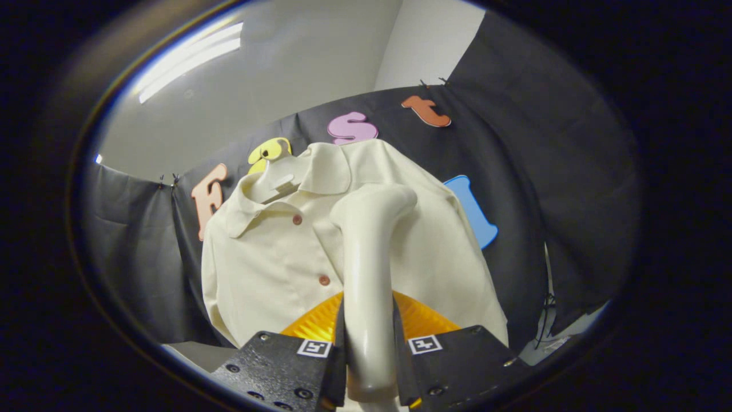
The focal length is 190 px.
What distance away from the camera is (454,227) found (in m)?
0.233

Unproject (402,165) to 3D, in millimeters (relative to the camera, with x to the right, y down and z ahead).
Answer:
(52, -87, 285)

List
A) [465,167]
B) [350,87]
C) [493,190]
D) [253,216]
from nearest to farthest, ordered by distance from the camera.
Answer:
[253,216] → [493,190] → [465,167] → [350,87]

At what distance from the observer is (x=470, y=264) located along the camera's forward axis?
8.24 inches

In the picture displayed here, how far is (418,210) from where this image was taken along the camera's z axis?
0.248 m

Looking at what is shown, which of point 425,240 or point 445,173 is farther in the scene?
point 445,173

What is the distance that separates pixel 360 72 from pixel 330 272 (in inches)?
100.15

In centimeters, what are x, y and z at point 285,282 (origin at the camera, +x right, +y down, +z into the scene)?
(-10.6, 10.1, 20.6)

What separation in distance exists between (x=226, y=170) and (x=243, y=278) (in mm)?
688

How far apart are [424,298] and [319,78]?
235.8 cm

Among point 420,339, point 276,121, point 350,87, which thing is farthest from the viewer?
point 350,87

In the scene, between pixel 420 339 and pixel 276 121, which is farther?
pixel 276 121

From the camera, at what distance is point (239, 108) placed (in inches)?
49.98

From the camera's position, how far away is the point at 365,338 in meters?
0.084

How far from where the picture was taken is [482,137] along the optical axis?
692 mm

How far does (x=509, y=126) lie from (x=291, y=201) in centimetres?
100.1

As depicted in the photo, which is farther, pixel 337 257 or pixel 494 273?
pixel 494 273

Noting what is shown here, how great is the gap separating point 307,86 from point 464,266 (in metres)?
2.295

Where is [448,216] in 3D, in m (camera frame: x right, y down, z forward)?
(0.108, 0.005, 0.240)

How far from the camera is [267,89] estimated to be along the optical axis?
1292 millimetres

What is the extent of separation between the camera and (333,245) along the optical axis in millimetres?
230

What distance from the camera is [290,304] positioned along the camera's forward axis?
19.4cm

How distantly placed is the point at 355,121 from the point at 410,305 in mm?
871
